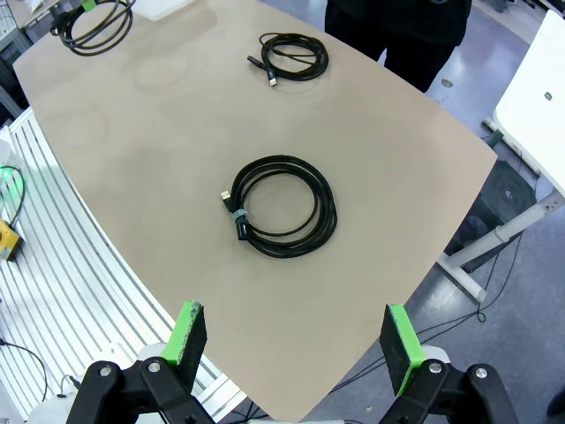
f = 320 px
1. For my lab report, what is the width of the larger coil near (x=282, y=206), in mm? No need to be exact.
148mm
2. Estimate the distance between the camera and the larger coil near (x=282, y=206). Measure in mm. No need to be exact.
475mm
